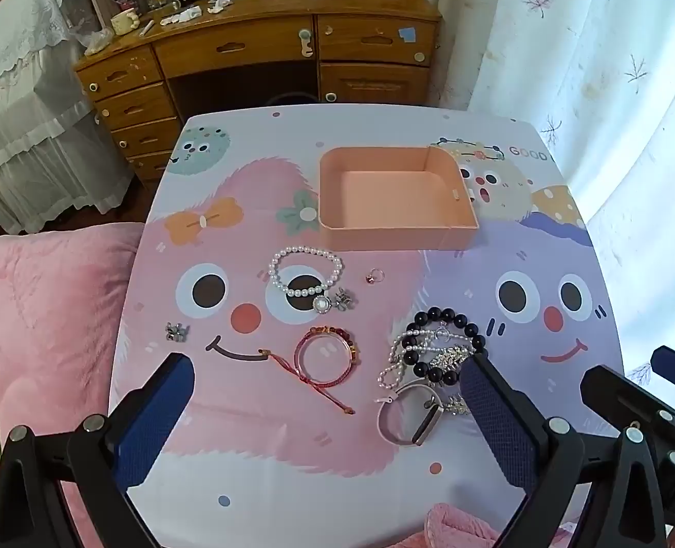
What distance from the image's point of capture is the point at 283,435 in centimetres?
27.6

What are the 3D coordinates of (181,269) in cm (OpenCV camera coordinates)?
(-19.0, -0.4, 35.2)

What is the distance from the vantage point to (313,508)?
24.4 centimetres

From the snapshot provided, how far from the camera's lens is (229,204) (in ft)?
1.295

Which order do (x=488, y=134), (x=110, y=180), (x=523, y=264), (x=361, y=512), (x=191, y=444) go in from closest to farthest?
(x=361, y=512) → (x=191, y=444) → (x=523, y=264) → (x=488, y=134) → (x=110, y=180)

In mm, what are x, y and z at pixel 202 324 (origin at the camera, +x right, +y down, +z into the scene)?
(-149, 57, 324)

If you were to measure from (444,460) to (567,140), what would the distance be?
510 mm

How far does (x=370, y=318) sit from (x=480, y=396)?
0.767 ft

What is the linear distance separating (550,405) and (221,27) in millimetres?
1055

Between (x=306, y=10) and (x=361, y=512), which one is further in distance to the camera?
(x=306, y=10)

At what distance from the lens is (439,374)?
0.281m

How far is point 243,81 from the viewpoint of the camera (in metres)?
1.104

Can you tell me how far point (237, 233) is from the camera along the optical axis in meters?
0.374

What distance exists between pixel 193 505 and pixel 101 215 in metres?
1.389

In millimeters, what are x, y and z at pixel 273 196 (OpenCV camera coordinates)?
(-83, -100, 398)

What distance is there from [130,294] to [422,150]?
1.377 feet

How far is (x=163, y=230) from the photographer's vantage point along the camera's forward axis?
1.238 ft

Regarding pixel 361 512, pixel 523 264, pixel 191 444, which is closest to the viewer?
pixel 361 512

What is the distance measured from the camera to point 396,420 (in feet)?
0.927

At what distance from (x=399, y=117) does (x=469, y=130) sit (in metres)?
0.122

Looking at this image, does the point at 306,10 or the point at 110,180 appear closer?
the point at 306,10

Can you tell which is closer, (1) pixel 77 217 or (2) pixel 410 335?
(2) pixel 410 335

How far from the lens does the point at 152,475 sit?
0.247 meters
